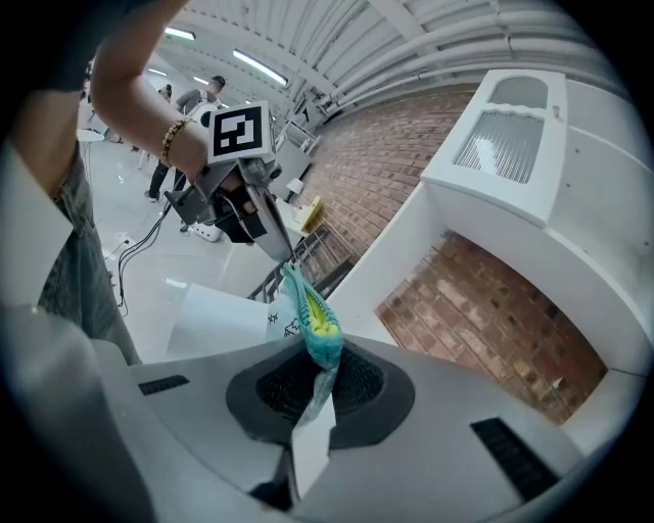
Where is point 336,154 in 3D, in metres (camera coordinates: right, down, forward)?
(0.122, -1.234, 1.640)

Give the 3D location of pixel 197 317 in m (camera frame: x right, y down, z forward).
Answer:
(-0.259, 0.120, 0.246)

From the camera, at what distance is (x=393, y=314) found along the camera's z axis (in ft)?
1.901

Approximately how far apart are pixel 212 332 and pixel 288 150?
243.2cm

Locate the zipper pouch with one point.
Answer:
[312,319]

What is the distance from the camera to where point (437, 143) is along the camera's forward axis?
2.106ft

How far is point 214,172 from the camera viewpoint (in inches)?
4.71

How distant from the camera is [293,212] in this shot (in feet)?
5.048

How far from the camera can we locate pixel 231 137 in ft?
0.370

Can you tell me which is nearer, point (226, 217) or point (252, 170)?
point (252, 170)

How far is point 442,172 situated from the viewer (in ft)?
0.925

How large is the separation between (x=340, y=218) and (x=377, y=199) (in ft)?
1.027

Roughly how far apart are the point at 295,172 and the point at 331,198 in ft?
4.028

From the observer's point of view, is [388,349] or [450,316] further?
[450,316]

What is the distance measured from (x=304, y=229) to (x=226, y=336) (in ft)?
3.787

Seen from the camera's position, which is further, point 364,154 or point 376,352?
point 364,154

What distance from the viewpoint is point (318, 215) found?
4.598ft

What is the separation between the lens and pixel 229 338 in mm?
257
